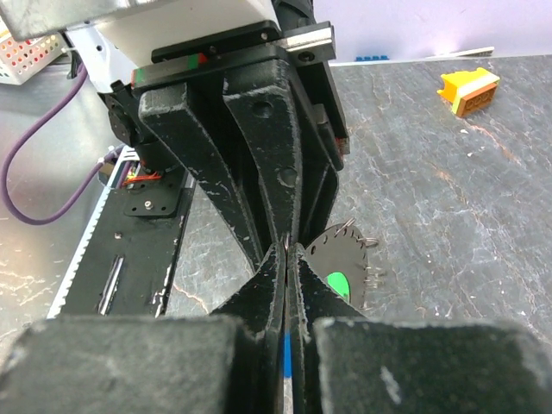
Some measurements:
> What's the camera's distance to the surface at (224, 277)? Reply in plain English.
The surface at (224, 277) has a depth from the camera of 42.6 cm.
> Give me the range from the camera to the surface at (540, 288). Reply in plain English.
From the look of it, the surface at (540, 288) is 37.3 cm from the camera.
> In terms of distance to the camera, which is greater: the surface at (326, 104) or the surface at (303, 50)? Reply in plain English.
In terms of distance to the camera, between the surface at (326, 104) and the surface at (303, 50) the larger belongs to the surface at (326, 104).
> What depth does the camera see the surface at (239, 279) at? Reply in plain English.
From the lens, the surface at (239, 279) is about 42.3 cm away.
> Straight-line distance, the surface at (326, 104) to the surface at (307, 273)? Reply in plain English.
Measured in 3D, the distance from the surface at (326, 104) to the surface at (307, 273) is 8.8 cm.
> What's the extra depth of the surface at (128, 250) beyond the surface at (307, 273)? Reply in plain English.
Subtracting the depth of the surface at (307, 273) from that of the surface at (128, 250) gives 35.2 cm.
